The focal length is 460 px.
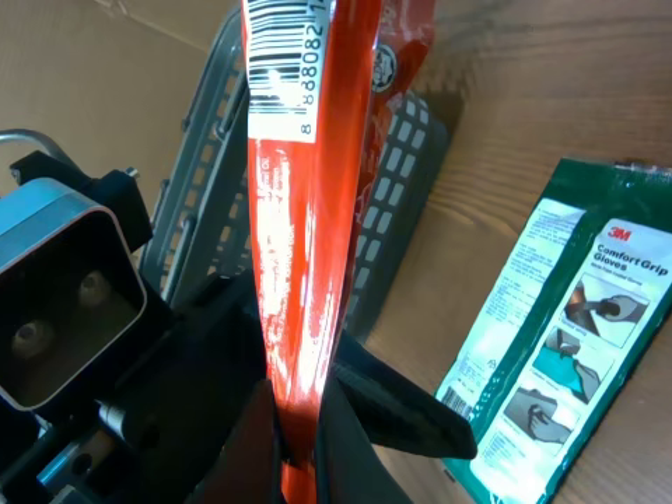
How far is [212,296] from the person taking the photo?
16.3 cm

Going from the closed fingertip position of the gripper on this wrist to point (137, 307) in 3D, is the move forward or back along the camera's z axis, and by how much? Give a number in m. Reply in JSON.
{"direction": "forward", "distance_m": 0.031}

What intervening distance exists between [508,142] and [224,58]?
40.7cm

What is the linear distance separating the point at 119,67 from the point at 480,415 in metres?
0.695

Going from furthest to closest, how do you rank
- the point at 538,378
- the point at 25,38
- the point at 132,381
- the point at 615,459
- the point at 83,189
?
1. the point at 25,38
2. the point at 538,378
3. the point at 615,459
4. the point at 132,381
5. the point at 83,189

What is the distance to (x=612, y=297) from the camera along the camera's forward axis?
0.355 m

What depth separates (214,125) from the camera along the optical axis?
677 mm

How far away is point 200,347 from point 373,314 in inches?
18.40

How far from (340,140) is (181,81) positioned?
0.755 metres

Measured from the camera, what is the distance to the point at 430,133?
555mm

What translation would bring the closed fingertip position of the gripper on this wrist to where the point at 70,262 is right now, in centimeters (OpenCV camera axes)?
(-5.4, -3.2, 0.9)

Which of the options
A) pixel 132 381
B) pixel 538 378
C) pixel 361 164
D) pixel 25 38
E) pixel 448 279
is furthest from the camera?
pixel 25 38

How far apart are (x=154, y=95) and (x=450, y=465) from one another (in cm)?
67.0

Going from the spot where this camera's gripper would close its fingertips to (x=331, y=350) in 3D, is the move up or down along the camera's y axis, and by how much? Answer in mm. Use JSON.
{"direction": "up", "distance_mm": 19}

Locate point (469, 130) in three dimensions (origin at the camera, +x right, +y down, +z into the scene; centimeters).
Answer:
(15.7, -14.4, 55.6)

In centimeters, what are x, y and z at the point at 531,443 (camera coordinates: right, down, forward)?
(15.3, 15.1, 37.4)

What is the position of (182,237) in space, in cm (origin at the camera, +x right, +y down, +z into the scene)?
(-15.3, -1.5, 43.9)

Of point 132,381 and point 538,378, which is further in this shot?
point 538,378

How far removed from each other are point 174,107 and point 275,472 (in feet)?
2.529

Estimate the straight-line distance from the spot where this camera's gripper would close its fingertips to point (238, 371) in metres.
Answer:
0.067

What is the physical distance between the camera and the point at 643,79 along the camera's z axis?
0.399 meters

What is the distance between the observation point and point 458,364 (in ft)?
1.486

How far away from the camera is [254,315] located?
0.514ft

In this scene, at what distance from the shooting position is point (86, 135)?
69.3cm

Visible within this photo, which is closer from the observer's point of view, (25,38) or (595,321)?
(595,321)

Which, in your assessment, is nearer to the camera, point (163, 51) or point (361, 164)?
point (361, 164)

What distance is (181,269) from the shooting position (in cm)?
44.3
